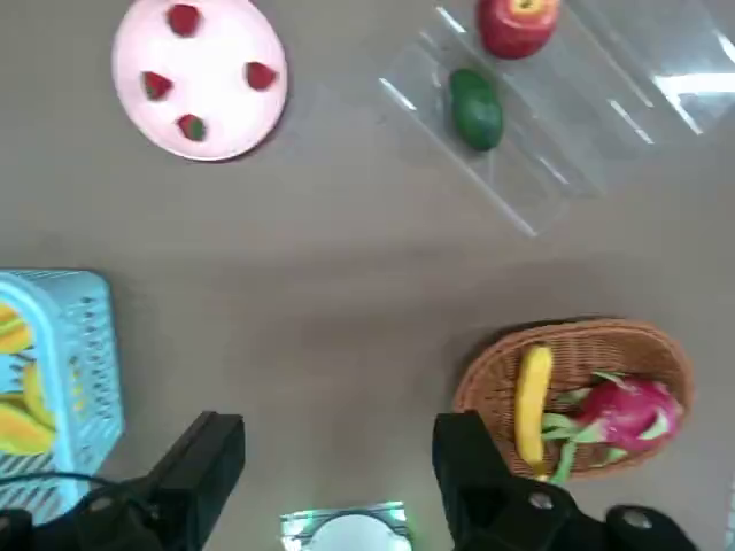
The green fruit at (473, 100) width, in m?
0.054 metres
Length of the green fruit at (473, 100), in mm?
95 millimetres
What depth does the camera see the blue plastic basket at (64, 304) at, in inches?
19.1 inches
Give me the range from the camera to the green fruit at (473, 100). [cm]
49.3 centimetres
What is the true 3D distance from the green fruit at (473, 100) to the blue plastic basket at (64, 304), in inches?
19.9 inches
